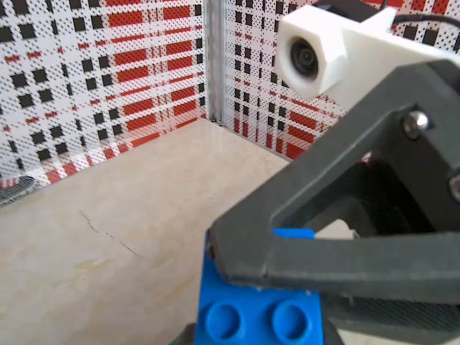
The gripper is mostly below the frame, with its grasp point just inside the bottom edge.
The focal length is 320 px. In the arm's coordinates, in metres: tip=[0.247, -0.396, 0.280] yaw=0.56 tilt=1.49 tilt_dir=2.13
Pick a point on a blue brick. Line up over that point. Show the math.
Blue brick: at (259, 330)
Spot straight below the gripper: (256, 338)
Offset right in the picture: about -0.001 m
Offset up in the picture: about -0.008 m, after correcting for the viewing angle (in raw pixels, the point is above the landing spot)
Picture right, in the arm's axes = (cos(yaw), sin(yaw)) = (cos(0.56), sin(0.56)) = (0.847, 0.531)
Picture up, in the arm's axes = (-sin(yaw), cos(yaw)) = (-0.531, 0.847)
Move = offset right * picture right + offset up * picture up = -0.001 * (0.847, 0.531) + (-0.008) * (-0.531, 0.847) = (0.003, -0.007) m
Goal = tip + move = (0.247, -0.396) + (0.003, -0.007) = (0.250, -0.403) m
Length of the move = sqrt(0.003^2 + (-0.007)^2) = 0.008 m
Lined up to begin with (within 0.02 m)? 0.008 < 0.02, so yes
